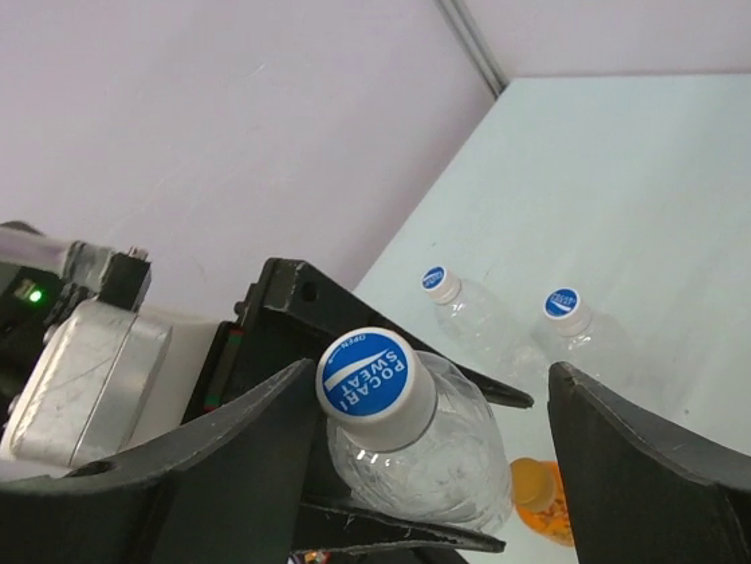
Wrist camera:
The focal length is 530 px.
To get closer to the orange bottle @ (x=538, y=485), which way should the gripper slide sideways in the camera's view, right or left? Right.
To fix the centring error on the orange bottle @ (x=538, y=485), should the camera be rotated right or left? Right.
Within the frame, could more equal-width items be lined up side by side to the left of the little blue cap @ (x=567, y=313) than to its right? Yes.
